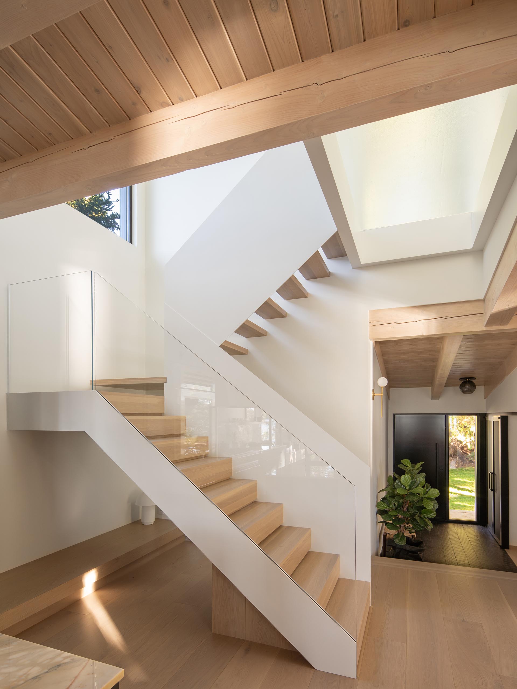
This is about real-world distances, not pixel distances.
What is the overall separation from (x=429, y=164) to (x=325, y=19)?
116 inches

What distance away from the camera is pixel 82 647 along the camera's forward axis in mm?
2695

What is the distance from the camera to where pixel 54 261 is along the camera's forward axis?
13.8ft

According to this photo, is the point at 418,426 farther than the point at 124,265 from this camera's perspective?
Yes

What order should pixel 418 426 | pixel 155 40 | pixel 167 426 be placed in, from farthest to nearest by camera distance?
pixel 418 426 > pixel 167 426 > pixel 155 40

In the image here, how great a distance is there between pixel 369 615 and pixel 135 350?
2612 mm

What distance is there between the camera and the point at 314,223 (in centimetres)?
351

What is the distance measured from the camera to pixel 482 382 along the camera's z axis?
7.23m

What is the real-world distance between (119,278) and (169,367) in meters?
2.36

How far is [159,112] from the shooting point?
1.71 m

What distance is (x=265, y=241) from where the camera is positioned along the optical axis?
3.77 meters

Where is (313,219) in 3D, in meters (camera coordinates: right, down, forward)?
(0.44, -1.00, 3.51)

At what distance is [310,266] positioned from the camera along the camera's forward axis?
3.97 metres

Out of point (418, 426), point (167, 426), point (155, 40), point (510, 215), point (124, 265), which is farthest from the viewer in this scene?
point (418, 426)

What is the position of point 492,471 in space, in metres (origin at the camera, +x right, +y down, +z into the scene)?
(3.57, 1.94, 6.71)

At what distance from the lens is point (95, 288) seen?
3.40 metres

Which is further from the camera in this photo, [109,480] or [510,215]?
[109,480]

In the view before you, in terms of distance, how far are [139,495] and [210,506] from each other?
2527 millimetres

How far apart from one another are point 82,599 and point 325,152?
3.61 meters

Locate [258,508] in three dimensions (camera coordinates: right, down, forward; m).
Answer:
(0.00, 1.08, 2.92)

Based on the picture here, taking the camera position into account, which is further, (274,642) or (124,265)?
(124,265)

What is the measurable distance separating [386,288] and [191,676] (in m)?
3.27

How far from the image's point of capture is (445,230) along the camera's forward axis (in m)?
3.76
